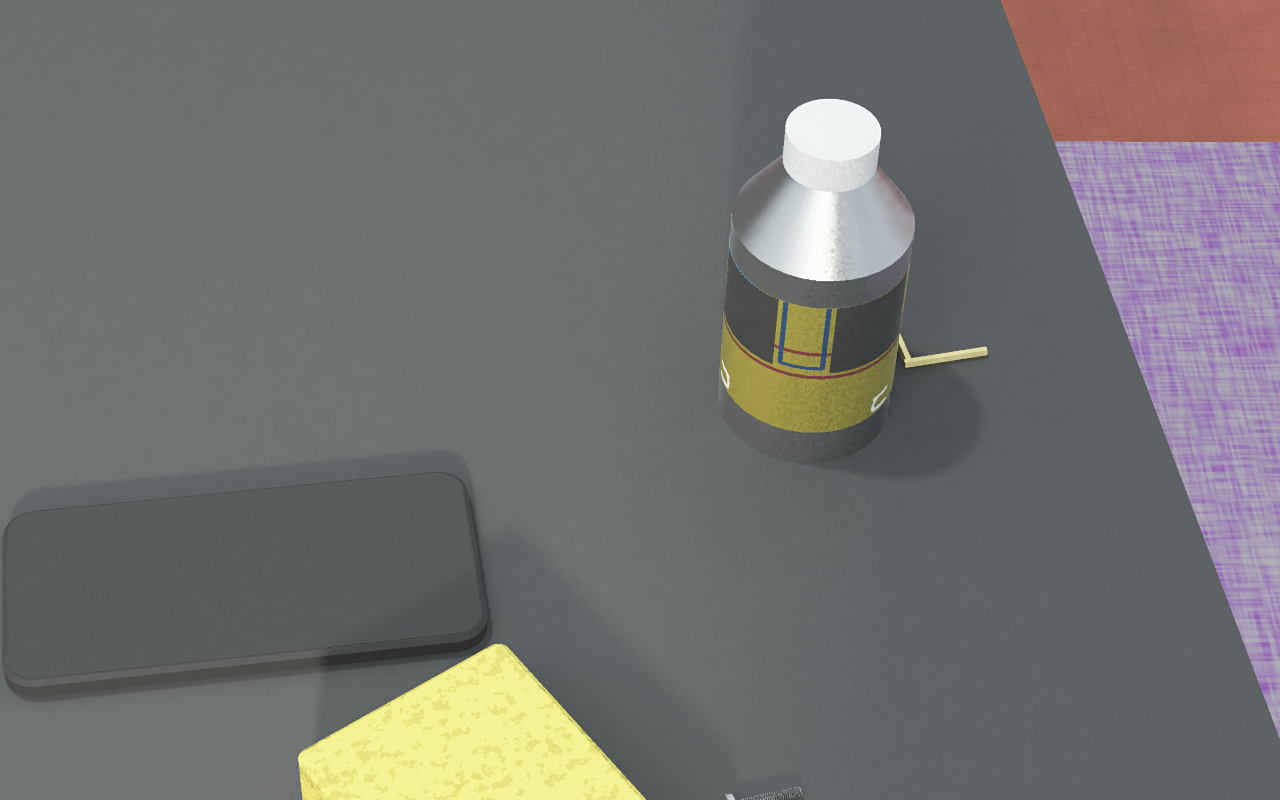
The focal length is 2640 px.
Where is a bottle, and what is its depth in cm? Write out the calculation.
Position in the image: (815, 290)
Edges: (727, 269), (905, 292)
Apparent size = sqrt((905 - 727)**2 + (292 - 269)**2) = 179 px
Real size ~ 5.8 cm
Distance from the camera = focal length * real size / apparent size = 2640 * 5.8 / 179 = 85.5 cm
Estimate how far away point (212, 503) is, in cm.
86.2
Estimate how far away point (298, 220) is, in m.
0.97
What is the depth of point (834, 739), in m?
0.81
